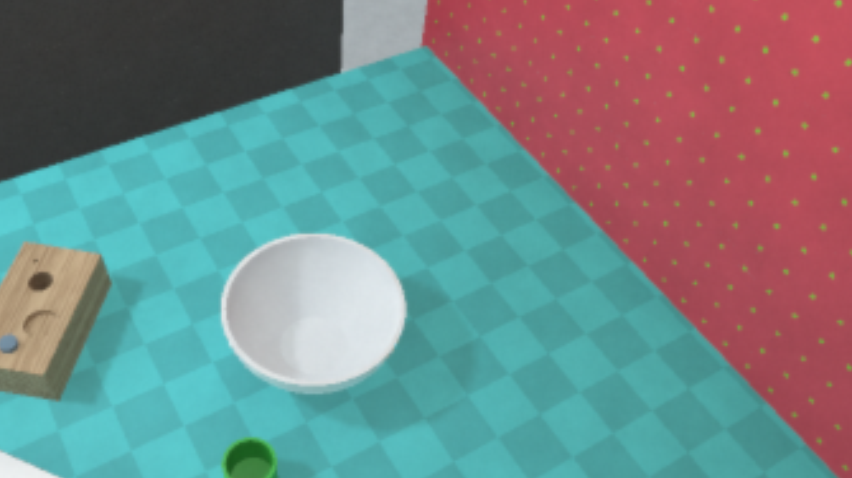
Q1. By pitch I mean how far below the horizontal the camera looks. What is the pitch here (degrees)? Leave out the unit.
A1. 50

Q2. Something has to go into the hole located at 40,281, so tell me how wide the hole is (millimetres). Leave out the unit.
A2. 24

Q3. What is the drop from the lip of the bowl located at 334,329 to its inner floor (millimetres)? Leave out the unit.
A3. 75

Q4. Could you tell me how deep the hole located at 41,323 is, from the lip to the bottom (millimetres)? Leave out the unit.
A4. 8

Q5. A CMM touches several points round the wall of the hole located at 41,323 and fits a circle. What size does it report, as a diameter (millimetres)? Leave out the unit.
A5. 33

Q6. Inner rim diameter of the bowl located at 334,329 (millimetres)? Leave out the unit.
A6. 169

